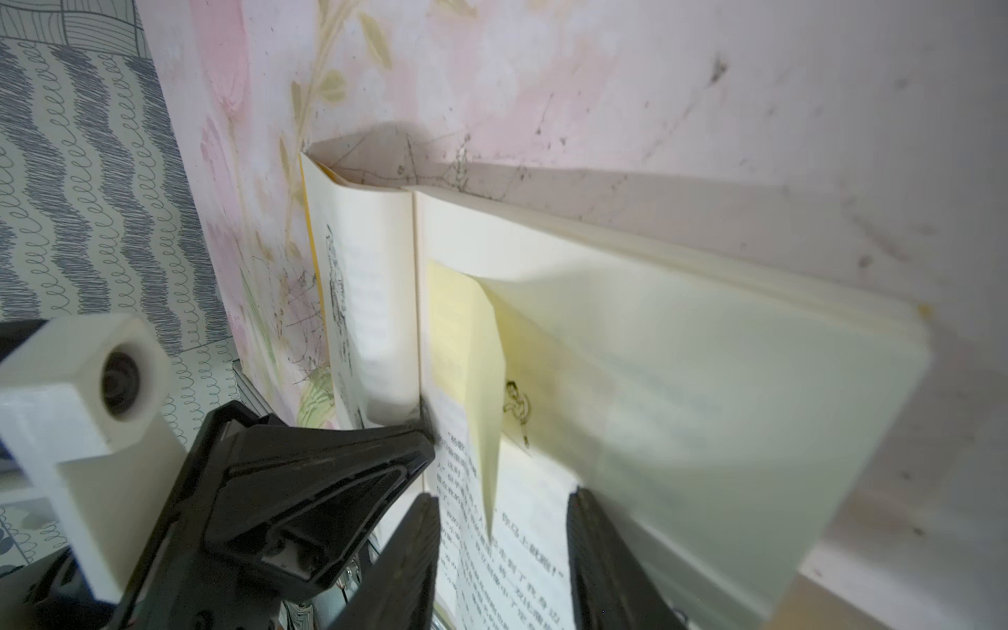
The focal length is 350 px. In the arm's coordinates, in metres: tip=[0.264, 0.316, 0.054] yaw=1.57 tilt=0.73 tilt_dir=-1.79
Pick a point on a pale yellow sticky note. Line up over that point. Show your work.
Pale yellow sticky note: at (467, 353)
Going straight down, the gripper lands at: (551, 459)
Gap right in the picture ≈ -0.038 m
Gap up in the picture ≈ 0.023 m
Picture right, in the arm's axes = (cos(yaw), sin(yaw)) = (cos(1.57), sin(1.57)) = (0.001, 1.000)
Picture up, in the arm's axes = (-sin(yaw), cos(yaw)) = (-1.000, 0.001)
Move = gap right × picture right + gap up × picture up = -0.038 × (0.001, 1.000) + 0.023 × (-1.000, 0.001) = (-0.023, -0.038) m
New position = tip + move = (0.264, 0.316) + (-0.023, -0.038) = (0.241, 0.278) m
Distance to move = √((-0.023)² + (-0.038)²) = 0.044 m
Lined up already (within 0.02 m)? 0.044 ≥ 0.02, so no
